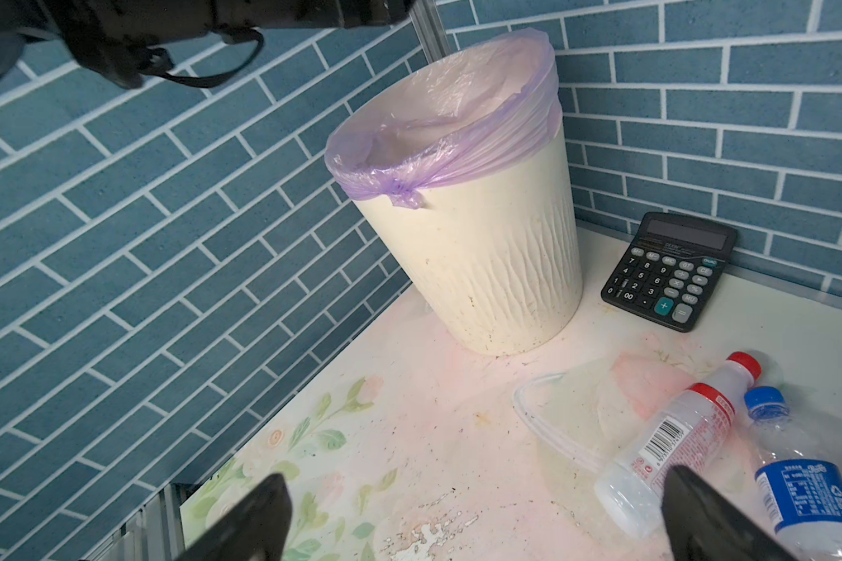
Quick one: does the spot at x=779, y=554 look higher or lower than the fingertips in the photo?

lower

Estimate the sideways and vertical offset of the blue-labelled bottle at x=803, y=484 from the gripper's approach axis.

25.1 centimetres to the right; 17.3 centimetres down

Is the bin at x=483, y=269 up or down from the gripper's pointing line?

down

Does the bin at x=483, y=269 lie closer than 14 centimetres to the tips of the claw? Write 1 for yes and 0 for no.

0

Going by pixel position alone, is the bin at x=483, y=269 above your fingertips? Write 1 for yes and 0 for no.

1

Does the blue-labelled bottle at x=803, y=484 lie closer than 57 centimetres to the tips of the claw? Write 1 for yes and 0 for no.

1

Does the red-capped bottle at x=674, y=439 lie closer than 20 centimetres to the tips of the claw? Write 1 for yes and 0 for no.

0

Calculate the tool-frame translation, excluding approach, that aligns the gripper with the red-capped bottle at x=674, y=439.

18.2 centimetres to the right; 18.7 centimetres down

